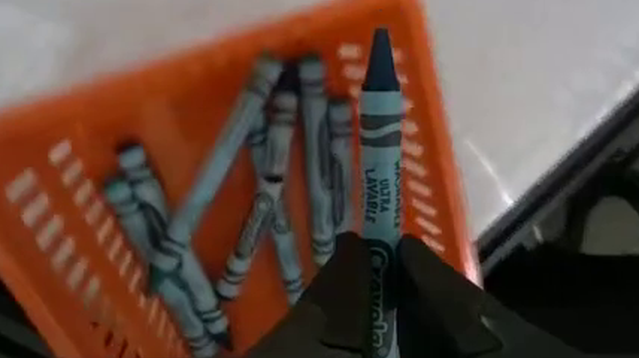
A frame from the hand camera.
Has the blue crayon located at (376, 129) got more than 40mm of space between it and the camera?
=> yes
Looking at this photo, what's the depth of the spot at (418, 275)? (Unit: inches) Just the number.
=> 3.3
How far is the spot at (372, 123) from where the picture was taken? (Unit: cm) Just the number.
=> 9.0
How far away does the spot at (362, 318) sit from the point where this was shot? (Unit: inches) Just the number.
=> 2.7
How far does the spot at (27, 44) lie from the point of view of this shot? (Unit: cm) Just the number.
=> 13.1
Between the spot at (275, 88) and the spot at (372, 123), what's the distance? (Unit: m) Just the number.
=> 0.065
